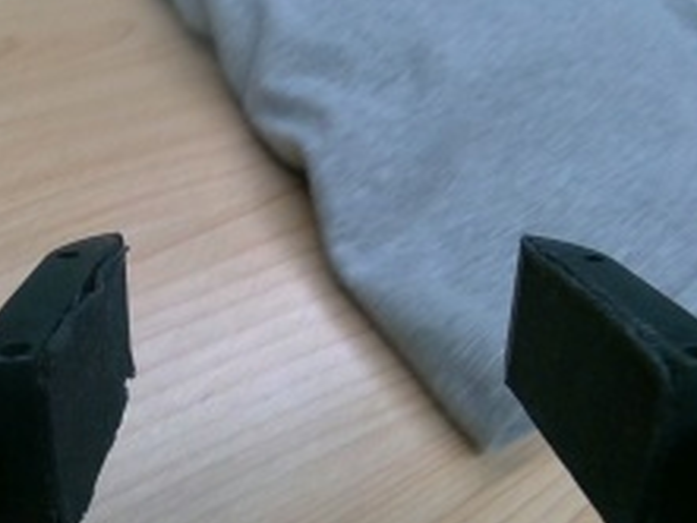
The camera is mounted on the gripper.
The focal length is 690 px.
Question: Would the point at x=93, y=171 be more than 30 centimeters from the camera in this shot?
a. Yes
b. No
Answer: b

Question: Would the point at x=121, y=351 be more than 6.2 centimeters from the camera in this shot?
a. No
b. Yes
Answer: b

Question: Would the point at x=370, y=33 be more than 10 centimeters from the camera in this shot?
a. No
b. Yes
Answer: b

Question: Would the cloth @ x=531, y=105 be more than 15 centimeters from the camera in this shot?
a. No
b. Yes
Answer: b

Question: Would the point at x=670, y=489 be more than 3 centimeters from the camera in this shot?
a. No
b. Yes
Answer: b

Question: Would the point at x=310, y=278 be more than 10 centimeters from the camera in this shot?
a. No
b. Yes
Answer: b

